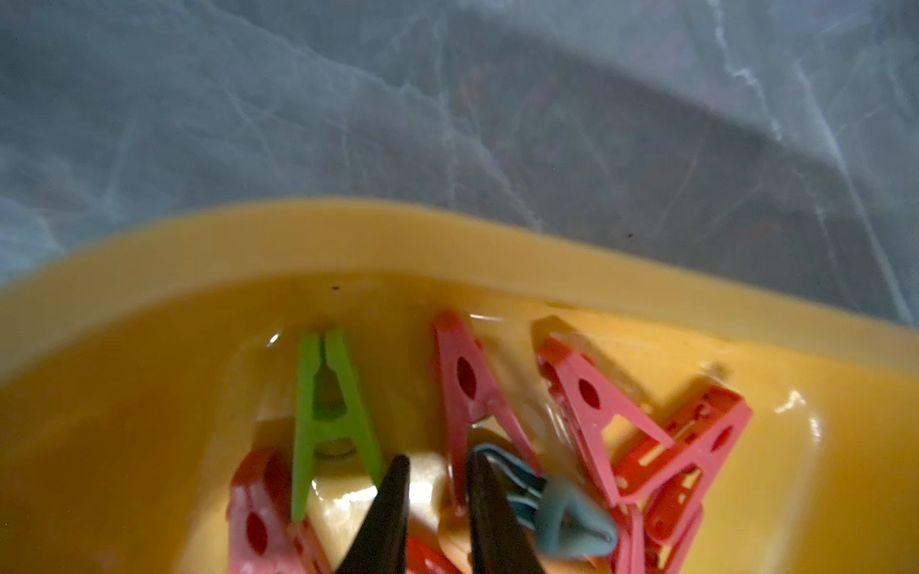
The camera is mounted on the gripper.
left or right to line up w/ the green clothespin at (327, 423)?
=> left
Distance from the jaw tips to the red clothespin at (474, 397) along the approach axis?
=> 0.7 centimeters
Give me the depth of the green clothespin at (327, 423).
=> 8.3 centimeters
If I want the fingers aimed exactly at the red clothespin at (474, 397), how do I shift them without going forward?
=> right 0.8 centimeters and up 2.0 centimeters
